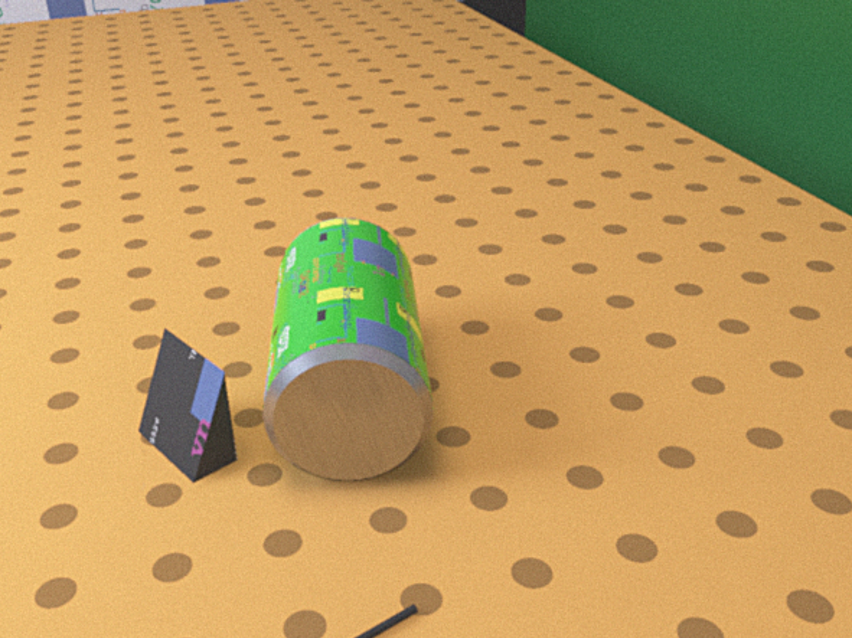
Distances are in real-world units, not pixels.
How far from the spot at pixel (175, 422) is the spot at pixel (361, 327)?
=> 10 cm
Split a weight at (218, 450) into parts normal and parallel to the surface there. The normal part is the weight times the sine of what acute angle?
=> 0 degrees
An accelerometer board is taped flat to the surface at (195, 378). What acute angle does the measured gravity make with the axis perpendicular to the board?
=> 64 degrees
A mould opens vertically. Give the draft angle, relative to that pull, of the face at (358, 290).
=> 79 degrees
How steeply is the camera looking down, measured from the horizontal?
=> 30 degrees
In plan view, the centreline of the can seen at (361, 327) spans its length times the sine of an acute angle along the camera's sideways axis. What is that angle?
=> 5 degrees
